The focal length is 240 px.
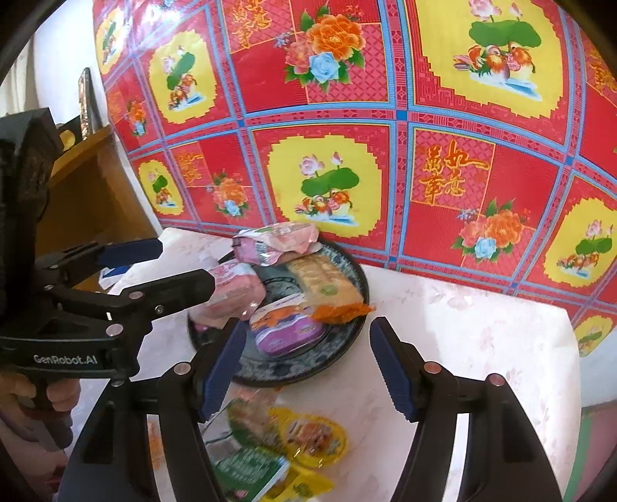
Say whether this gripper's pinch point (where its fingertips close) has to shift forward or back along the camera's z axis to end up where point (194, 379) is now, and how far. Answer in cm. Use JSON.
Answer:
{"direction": "back", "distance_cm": 6.3}

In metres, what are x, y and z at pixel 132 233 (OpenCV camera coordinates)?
(-0.400, -0.057, 0.427)

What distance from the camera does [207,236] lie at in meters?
0.329

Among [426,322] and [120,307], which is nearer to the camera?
[120,307]

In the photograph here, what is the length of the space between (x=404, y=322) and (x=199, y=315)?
0.173 meters

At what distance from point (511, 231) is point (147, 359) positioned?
37.8cm

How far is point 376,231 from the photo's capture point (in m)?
0.224

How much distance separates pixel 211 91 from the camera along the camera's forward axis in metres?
0.176

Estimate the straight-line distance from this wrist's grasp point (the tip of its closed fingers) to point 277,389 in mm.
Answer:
77

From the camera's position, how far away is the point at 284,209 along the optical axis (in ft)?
0.838

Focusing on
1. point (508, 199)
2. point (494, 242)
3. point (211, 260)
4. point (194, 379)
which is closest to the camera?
point (194, 379)

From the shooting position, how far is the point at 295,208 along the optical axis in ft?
0.816

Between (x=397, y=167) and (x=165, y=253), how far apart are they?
1.101 feet

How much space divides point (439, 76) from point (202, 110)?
0.733 ft

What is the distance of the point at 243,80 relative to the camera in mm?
160

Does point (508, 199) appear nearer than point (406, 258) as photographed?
Yes

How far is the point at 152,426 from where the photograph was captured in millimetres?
136

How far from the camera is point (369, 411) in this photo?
0.468ft

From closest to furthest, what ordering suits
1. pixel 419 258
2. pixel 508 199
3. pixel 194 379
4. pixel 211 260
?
1. pixel 194 379
2. pixel 508 199
3. pixel 419 258
4. pixel 211 260

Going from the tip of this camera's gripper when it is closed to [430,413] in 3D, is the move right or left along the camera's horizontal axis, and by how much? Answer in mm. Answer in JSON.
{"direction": "right", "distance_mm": 34}

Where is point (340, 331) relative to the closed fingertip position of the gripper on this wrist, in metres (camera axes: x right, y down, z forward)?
(0.025, 0.023, 0.057)

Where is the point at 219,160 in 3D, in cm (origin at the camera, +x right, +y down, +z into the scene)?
(-10.2, -11.2, 24.0)

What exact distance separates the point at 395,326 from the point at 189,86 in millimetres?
313

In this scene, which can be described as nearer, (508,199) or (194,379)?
(194,379)

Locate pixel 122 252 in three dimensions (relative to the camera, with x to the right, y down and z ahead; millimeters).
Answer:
(-146, -5, 144)

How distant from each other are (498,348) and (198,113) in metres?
0.374

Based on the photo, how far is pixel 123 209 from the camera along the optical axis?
36.6 cm
